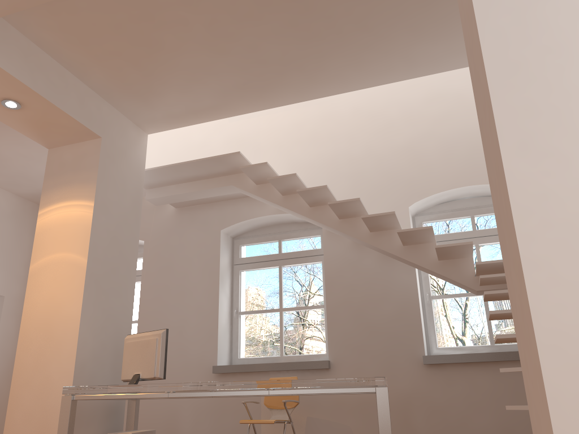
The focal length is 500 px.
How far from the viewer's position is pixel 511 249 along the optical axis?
145 centimetres

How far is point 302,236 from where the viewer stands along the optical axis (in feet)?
20.3

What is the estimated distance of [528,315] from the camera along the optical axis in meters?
1.28

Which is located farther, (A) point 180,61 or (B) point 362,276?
(B) point 362,276

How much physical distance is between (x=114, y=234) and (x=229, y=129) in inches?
99.2

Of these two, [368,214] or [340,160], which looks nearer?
[368,214]

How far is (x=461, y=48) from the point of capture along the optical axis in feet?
14.0

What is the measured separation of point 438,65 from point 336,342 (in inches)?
115

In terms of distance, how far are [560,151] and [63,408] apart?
3.46 metres

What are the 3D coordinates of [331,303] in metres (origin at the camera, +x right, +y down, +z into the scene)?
(0.46, 0.94, 5.47)

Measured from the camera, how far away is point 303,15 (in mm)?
3845

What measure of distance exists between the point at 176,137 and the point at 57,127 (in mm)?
2467

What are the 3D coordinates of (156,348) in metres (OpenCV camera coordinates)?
(-1.02, 1.01, 3.84)

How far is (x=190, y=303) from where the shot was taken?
603cm

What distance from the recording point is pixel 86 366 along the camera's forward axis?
4.14 meters

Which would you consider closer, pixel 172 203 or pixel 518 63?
pixel 518 63

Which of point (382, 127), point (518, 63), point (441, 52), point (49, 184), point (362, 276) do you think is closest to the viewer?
point (518, 63)

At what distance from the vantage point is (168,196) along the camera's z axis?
584cm

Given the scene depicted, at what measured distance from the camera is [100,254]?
4.49 metres

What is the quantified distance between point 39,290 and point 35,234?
22.0 inches

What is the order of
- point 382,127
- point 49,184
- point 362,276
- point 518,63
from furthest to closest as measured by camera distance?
point 382,127
point 362,276
point 49,184
point 518,63

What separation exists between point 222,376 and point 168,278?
1.42 m

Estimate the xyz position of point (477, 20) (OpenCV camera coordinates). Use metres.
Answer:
(0.58, -0.60, 1.54)
